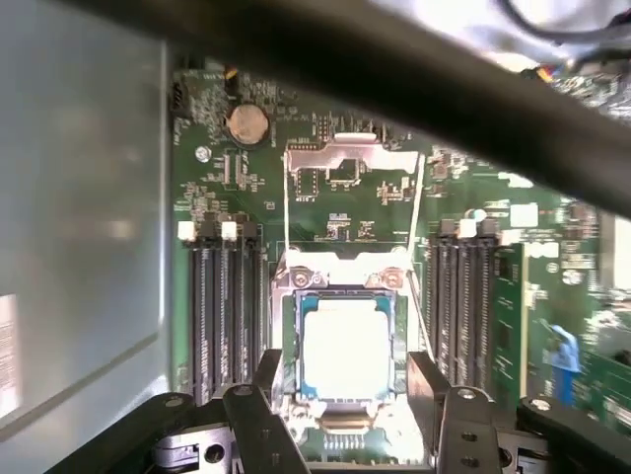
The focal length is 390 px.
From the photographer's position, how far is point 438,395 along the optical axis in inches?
4.46

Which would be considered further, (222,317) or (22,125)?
(222,317)

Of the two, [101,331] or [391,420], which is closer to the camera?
[101,331]

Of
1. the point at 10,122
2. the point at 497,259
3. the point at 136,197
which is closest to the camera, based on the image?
the point at 10,122

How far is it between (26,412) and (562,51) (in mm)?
285

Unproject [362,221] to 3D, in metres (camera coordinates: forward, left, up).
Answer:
(0.202, -0.024, 0.010)

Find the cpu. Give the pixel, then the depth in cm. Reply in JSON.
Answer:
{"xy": [345, 348], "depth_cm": 19.6}

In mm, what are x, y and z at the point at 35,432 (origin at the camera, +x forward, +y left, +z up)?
(107, 78, -53)

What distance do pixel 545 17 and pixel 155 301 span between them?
0.859 feet

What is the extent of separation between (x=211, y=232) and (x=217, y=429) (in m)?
0.107

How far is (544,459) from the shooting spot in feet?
0.298

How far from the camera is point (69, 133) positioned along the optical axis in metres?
0.120

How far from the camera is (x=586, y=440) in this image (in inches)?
3.25

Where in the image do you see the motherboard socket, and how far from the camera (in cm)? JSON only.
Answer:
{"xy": [344, 286], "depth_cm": 20.0}

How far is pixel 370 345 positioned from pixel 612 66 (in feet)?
0.649

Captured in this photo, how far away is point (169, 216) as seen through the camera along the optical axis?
0.198 meters

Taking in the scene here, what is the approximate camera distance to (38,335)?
0.108 meters

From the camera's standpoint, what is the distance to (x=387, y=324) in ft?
0.649

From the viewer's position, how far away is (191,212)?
0.201m
